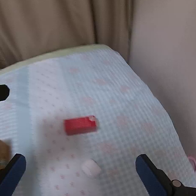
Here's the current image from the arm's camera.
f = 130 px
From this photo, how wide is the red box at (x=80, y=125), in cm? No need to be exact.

Edge to edge, the red box at (x=80, y=125) spans 5 cm.

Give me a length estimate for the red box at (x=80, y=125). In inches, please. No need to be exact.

Along its longest axis, the red box at (x=80, y=125) measures 4 in.

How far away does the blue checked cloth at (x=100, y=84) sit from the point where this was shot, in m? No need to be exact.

The distance between the lens and the blue checked cloth at (x=100, y=84) is 0.51 m.

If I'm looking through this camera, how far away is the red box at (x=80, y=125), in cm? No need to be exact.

The camera is separated from the red box at (x=80, y=125) by 39 cm.

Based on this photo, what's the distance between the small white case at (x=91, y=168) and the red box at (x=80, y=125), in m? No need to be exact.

Going straight from the small white case at (x=91, y=168) to the red box at (x=80, y=125) covers 0.13 m.

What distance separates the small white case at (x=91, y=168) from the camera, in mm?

From where the picture was taken, the small white case at (x=91, y=168) is about 353 mm away.

